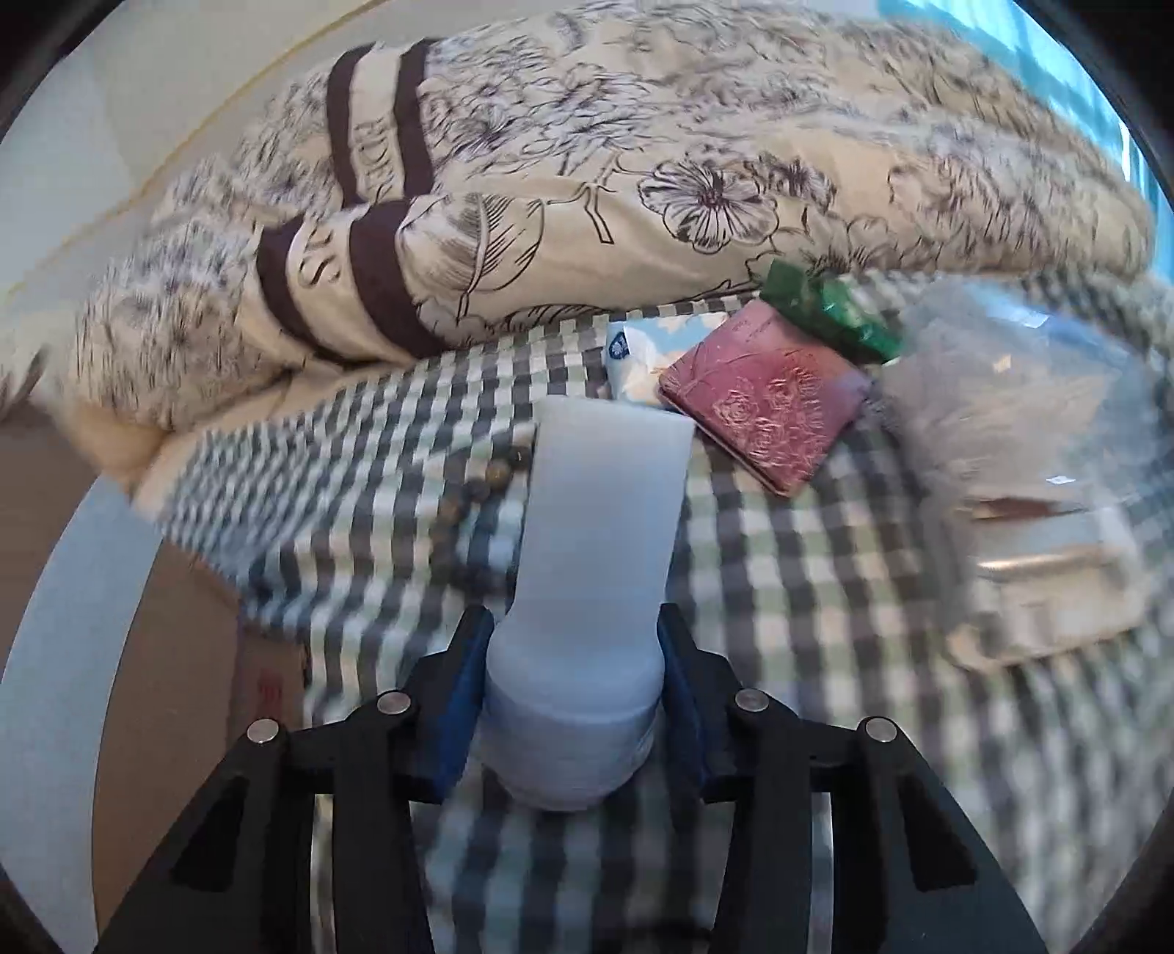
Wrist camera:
Measured across, the pale blue squeeze bottle comes to 3.2 cm.
When the checked cloth and the pale blue squeeze bottle are compared by distance to the camera, the closer is the pale blue squeeze bottle.
